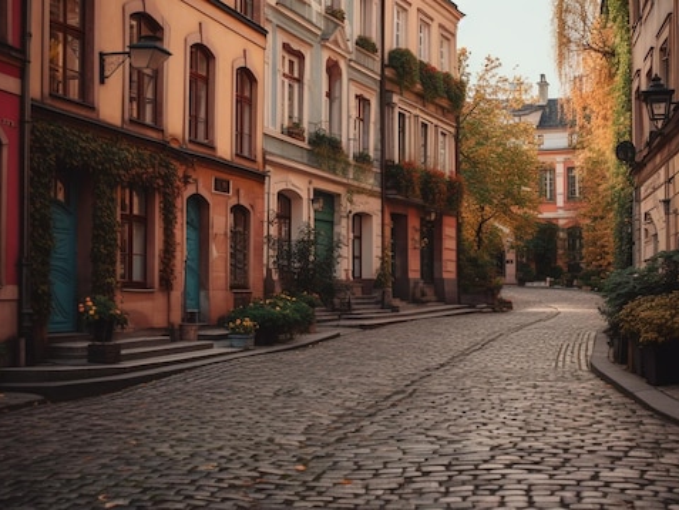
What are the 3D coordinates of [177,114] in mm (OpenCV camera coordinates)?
(-3129, -2705, 18230)

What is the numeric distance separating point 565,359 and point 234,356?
5532 millimetres

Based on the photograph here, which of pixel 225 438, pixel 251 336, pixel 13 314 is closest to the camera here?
pixel 225 438

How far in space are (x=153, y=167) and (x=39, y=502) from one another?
11.4 metres

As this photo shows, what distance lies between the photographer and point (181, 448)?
26.2ft

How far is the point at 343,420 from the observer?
9.46 metres

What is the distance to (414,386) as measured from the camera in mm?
12080

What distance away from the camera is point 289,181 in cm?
2338

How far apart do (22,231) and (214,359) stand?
3.72 m

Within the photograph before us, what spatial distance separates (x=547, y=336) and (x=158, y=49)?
10.6m

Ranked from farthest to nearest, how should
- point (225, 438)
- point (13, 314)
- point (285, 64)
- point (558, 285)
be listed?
point (558, 285) > point (285, 64) > point (13, 314) > point (225, 438)

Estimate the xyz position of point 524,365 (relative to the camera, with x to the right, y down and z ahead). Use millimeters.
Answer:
(2880, 1717, 14561)

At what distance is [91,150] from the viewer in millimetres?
15165

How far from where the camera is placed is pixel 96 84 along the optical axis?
51.5 ft

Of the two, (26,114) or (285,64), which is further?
(285,64)

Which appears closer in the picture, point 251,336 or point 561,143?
point 251,336

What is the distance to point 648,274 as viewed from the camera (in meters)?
13.4

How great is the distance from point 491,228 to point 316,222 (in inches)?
855

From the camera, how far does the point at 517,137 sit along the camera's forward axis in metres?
43.4

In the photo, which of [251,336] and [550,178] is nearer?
[251,336]

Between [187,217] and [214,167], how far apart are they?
1.28 metres

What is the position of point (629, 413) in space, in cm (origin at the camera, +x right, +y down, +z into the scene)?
(301, 164, 967)

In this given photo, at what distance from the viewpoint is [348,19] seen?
27.6 metres
